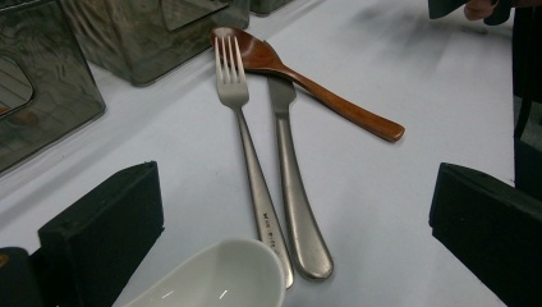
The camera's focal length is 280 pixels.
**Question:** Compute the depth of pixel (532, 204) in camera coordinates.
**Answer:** 6.2cm

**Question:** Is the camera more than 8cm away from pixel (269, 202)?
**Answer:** Yes

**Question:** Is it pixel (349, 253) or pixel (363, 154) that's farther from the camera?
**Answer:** Pixel (363, 154)

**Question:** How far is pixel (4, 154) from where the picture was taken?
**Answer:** 15.1cm

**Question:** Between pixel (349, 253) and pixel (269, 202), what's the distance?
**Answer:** 5.0cm

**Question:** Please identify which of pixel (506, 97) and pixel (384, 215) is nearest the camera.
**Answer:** Pixel (384, 215)

